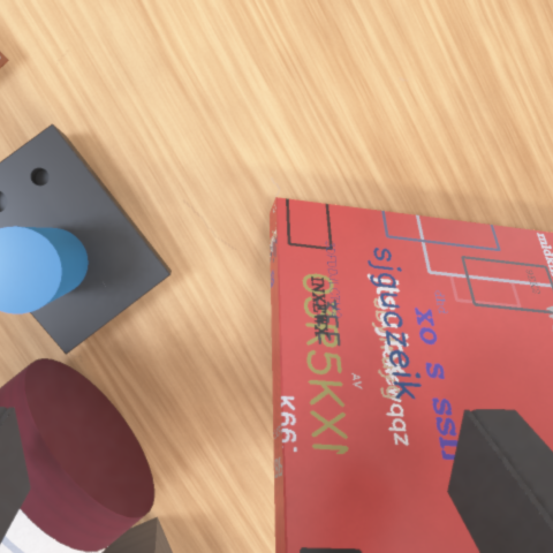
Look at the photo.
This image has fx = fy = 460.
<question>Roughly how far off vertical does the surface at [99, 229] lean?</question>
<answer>Around 90°.</answer>
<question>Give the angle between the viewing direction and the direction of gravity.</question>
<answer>Around 13°.</answer>
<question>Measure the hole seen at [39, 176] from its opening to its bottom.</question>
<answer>Around 0.6 centimeters.</answer>
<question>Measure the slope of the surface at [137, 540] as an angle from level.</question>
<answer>Around 90°.</answer>
